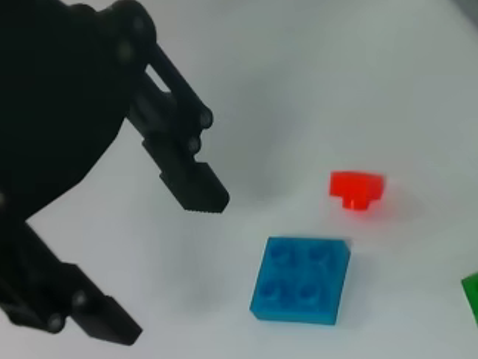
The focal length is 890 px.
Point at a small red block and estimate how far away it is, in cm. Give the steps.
Position in the image: (356, 186)
Edge pixels: (329, 187), (382, 194)
Size in the image = sqrt((382 - 329)**2 + (194 - 187)**2) = 53 px
Actual size ~ 2.0 cm
Distance = focal length * actual size / size in the image = 890 * 2.0 / 53 = 33.6 cm
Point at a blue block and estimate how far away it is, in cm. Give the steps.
Position in the image: (300, 281)
Edge pixels: (259, 276), (343, 282)
Size in the image = sqrt((343 - 259)**2 + (282 - 276)**2) = 84 px
Actual size ~ 3.2 cm
Distance = focal length * actual size / size in the image = 890 * 3.2 / 84 = 33.9 cm
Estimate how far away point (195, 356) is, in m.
0.334
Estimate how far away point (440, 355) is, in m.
0.303
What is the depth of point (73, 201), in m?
0.396
